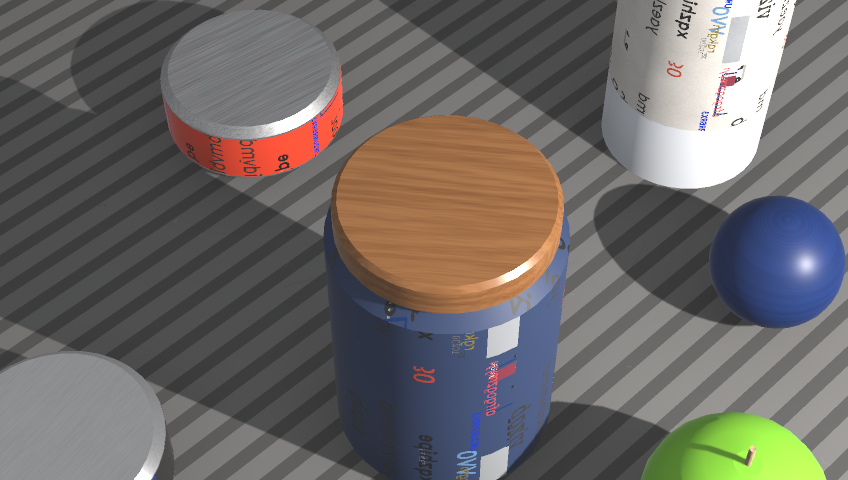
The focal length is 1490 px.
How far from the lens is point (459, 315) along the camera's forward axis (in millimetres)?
508

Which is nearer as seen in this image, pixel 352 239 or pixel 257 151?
pixel 352 239

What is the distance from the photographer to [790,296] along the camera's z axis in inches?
24.14

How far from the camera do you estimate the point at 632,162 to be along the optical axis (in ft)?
2.302

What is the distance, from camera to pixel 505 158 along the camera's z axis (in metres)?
0.532

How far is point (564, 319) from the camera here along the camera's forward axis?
0.654 meters

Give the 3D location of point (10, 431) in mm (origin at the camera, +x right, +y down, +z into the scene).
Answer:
(-160, 74, 579)

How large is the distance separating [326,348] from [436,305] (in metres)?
0.152

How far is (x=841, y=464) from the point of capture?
60.9cm

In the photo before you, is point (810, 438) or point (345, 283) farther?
point (810, 438)

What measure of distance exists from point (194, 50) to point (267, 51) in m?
0.035

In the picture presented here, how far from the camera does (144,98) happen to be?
2.418 feet

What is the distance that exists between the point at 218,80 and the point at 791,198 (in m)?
0.265

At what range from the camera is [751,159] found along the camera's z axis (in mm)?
709

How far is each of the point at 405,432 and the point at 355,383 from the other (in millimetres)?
27

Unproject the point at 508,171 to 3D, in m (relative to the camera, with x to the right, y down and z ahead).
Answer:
(0.030, -0.024, 0.528)

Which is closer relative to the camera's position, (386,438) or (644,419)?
(386,438)
